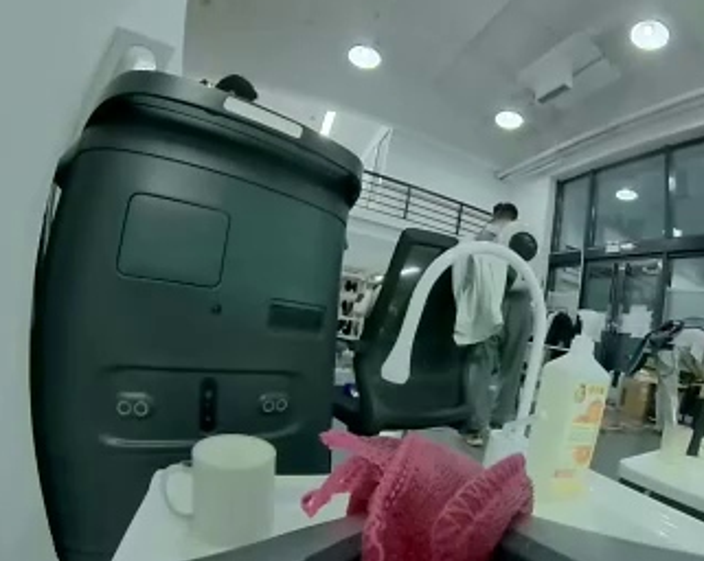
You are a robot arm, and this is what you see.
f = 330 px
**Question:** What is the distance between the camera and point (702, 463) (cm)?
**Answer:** 47.0 centimeters

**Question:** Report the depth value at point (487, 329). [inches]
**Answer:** 33.2 inches

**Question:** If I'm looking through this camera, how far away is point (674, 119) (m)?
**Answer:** 3.557 meters

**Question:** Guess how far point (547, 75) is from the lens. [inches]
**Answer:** 179.7 inches

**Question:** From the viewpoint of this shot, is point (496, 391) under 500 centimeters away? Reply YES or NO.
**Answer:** YES

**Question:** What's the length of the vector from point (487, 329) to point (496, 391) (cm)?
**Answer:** 142.7 centimeters

